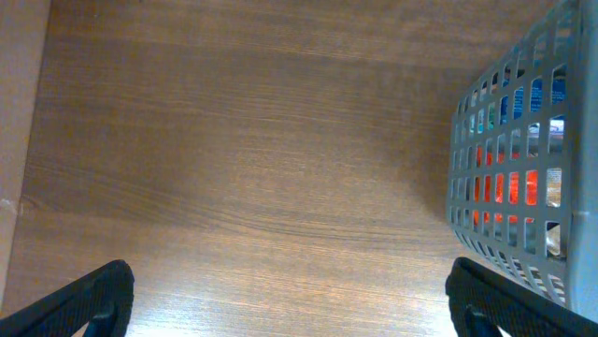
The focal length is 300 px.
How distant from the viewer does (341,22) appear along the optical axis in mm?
458

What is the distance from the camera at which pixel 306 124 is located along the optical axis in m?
0.451

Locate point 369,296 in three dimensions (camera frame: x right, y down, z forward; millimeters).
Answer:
(98, 180, 428)

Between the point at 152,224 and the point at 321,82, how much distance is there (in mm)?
330

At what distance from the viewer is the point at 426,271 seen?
42.4cm

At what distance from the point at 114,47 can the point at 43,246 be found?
328mm

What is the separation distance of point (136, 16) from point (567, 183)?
57.5 centimetres

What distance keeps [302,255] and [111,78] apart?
1.326 feet

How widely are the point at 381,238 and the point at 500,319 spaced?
385 millimetres

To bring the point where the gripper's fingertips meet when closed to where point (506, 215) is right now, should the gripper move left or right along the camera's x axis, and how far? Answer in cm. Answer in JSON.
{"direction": "right", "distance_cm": 16.4}

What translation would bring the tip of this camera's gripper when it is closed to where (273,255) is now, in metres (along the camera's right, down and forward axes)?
(-0.038, 0.091, 0.345)

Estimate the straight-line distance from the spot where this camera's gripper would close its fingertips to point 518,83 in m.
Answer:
0.248

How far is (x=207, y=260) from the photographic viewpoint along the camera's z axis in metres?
0.445

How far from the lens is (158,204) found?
0.456m

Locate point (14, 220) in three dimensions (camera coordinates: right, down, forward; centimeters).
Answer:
(-44.4, 7.9, 46.6)

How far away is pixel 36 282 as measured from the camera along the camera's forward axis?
1.501 ft

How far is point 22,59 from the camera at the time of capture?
1.510 ft

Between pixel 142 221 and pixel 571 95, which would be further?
pixel 142 221

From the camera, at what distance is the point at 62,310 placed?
6.4 cm

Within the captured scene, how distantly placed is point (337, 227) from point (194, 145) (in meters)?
0.246

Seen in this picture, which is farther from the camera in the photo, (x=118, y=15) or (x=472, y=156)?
(x=118, y=15)

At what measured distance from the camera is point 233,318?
43.7cm

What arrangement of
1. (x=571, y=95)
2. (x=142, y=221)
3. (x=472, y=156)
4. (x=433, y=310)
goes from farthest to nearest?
1. (x=142, y=221)
2. (x=433, y=310)
3. (x=472, y=156)
4. (x=571, y=95)

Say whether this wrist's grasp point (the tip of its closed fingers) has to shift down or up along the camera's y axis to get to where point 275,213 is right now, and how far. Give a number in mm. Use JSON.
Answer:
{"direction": "down", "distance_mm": 31}

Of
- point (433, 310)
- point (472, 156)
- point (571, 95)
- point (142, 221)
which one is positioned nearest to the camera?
point (571, 95)

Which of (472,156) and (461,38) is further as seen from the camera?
(461,38)

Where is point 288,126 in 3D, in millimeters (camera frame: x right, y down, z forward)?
(-18, -63, 452)
